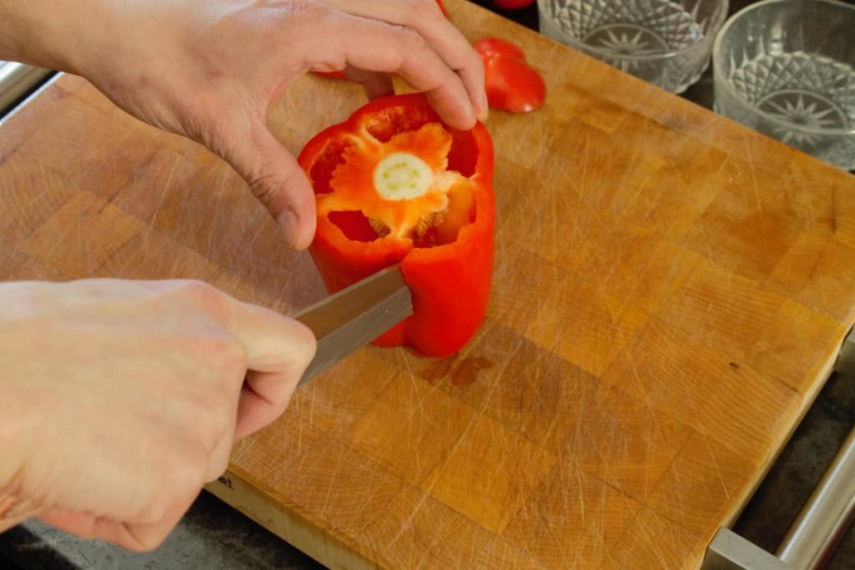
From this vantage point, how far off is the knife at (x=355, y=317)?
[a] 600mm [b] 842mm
[a] 600mm
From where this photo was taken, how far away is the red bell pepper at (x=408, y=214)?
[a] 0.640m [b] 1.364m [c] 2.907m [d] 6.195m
[a] 0.640m
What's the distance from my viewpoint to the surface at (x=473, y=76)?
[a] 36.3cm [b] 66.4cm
[b] 66.4cm
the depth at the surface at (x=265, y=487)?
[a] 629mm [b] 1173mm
[a] 629mm
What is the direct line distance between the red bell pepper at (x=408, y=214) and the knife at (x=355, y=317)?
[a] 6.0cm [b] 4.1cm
[a] 6.0cm
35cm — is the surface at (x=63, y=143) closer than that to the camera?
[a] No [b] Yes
[a] No
